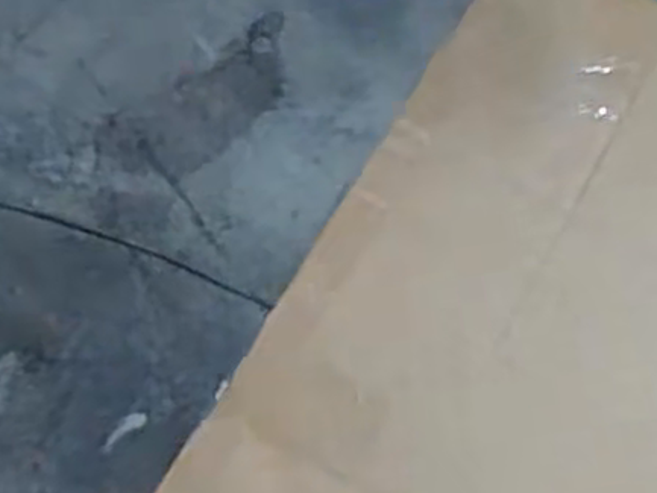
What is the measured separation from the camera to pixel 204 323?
4.207ft

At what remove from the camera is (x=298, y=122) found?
4.527ft

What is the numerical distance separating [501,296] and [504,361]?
36mm

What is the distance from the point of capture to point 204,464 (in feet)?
1.650

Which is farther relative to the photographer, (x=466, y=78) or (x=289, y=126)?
(x=289, y=126)

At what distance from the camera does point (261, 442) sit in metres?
0.506

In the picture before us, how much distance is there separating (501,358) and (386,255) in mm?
77

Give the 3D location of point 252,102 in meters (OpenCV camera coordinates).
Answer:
(-0.096, -0.187, 1.392)

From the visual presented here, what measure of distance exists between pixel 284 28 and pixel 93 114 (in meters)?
0.268

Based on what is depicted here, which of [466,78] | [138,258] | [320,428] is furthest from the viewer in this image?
[138,258]

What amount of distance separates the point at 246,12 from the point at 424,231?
954 millimetres

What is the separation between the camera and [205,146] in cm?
136.8

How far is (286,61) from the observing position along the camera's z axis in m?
1.409

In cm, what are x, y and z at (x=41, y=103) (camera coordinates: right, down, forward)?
(-36.1, -18.4, 140.8)

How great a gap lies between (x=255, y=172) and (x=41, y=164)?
26.2 centimetres

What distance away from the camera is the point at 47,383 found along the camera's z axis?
1261 mm

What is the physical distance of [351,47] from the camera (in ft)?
4.610

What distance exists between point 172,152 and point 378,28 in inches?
12.43

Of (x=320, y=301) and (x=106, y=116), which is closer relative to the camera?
(x=320, y=301)

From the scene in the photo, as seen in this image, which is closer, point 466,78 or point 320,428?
point 320,428

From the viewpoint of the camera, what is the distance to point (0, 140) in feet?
4.549

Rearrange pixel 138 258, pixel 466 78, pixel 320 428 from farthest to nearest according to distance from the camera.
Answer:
pixel 138 258, pixel 466 78, pixel 320 428

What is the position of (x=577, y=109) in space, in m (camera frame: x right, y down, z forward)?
(0.132, -0.073, 0.552)
